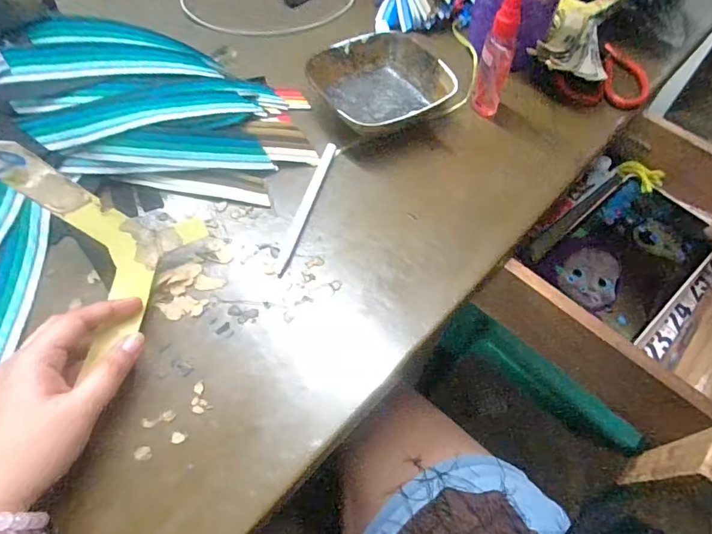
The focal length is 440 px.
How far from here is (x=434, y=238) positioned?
14.74 inches

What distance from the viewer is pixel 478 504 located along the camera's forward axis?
1.205ft

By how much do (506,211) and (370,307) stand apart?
0.15m

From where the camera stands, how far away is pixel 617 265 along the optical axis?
45.9cm

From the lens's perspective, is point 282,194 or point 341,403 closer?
point 341,403

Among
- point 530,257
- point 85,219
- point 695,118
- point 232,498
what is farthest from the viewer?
point 695,118

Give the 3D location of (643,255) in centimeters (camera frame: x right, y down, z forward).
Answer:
(31.9, -1.2, 46.5)

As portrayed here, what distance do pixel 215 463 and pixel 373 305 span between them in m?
0.15

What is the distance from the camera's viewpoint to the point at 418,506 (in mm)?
395

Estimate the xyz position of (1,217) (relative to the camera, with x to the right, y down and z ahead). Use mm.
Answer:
(-289, -41, 379)

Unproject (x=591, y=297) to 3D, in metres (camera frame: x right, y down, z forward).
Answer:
(0.247, 0.032, 0.442)

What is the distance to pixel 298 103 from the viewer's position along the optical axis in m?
0.46

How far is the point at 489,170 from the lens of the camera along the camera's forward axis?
16.28 inches

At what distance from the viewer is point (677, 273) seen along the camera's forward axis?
456 millimetres

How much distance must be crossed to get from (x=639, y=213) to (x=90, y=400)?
55.9cm

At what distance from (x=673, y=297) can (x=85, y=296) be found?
55.8cm

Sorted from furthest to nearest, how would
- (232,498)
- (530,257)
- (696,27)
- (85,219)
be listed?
(696,27) > (530,257) > (85,219) > (232,498)

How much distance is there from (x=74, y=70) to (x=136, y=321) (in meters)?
0.25

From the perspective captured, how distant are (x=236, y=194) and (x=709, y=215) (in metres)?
0.53

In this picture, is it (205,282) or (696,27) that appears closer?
(205,282)

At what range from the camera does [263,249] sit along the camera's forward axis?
1.225 ft

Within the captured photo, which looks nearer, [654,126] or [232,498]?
[232,498]

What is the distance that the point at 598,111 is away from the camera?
0.46m
